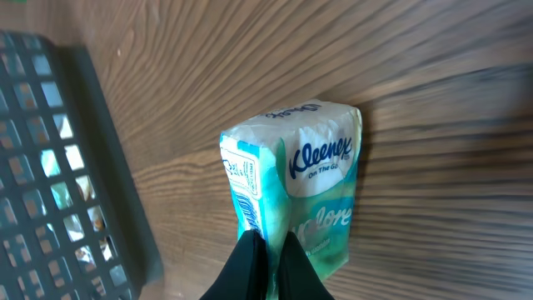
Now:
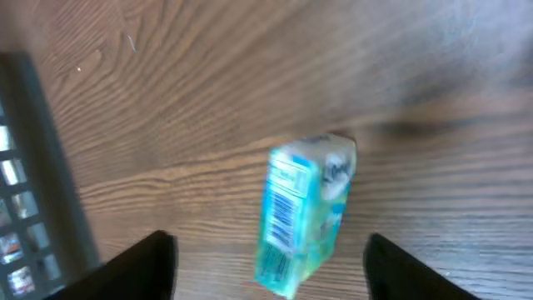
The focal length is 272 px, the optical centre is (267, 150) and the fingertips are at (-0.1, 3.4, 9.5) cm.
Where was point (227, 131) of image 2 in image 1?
[255, 103]
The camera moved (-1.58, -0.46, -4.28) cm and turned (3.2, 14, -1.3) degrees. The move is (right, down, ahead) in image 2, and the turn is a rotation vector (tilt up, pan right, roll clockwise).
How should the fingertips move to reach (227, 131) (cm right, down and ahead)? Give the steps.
Same point in image 1: (255, 103)
Lens distortion: small
Without the rotation = (255, 103) rotated by (-3.2, -14, 1.3) degrees = (188, 116)
Parallax in x = 188 − 227 = -39 px
Pixels from centre = 188 − 267 = -79 px
Depth = (focal length × move right − pixels from centre × move ahead) ÷ parallax = (272 × (-1.58) − (-79) × (-4.28)) ÷ (-39) = (-429.76 − 338.12) ÷ (-39) = -767.88 ÷ (-39) = 19.7 cm
Right of the camera = (x − centre x) × depth ÷ focal length = (227 − 267) × 19.7 ÷ 272 = -2.9 cm
Down from the camera = (y − centre y) × depth ÷ focal length = (131 − 150) × 19.7 ÷ 272 = -1.4 cm
Offset = (right, down, depth) − fingertips = (-2.9, -1.4, 19.7) − (-0.1, 3.4, 9.5) = (-2.8, -4.8, 10.2) cm
Would the fingertips close on that exact spot? no
